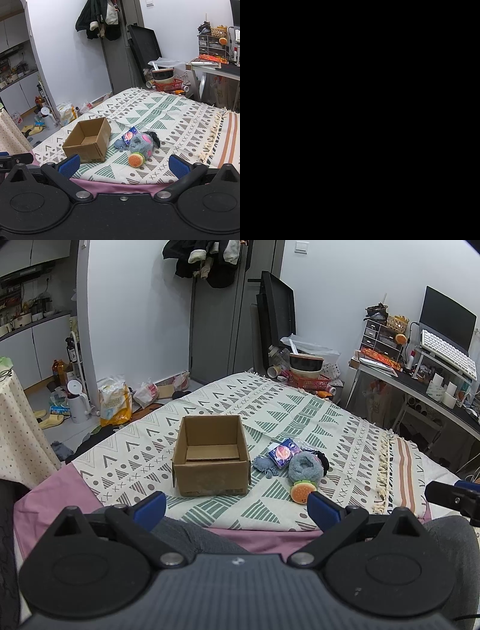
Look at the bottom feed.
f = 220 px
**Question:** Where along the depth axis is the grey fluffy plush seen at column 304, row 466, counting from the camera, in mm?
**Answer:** 516 mm

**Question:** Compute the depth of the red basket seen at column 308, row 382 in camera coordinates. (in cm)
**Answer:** 96.5 cm

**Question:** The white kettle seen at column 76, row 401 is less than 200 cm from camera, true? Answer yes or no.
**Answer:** Yes

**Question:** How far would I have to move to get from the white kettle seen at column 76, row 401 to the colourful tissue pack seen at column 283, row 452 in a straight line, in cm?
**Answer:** 147.0 cm

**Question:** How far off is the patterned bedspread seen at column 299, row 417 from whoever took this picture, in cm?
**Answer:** 79.4 cm

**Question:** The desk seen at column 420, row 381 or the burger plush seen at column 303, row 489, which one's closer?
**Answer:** The burger plush

